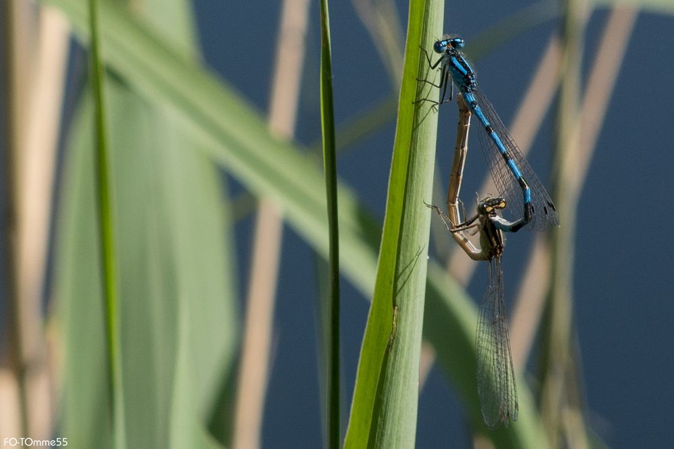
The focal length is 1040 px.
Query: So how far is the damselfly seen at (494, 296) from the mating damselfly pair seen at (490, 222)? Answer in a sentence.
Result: The distance separating the damselfly seen at (494, 296) and the mating damselfly pair seen at (490, 222) is roughly 0.009 meters.
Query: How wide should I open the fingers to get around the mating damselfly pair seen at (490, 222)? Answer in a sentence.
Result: In reality, the mating damselfly pair seen at (490, 222) is 0.014 meters wide.
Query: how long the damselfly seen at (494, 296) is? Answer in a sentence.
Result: The length of the damselfly seen at (494, 296) is about 0.038 meters.
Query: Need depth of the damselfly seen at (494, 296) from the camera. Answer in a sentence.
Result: From the lens, the damselfly seen at (494, 296) is about 0.129 meters away.
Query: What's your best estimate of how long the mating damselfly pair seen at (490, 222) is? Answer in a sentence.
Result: The actual length of the mating damselfly pair seen at (490, 222) is close to 0.048 meters.
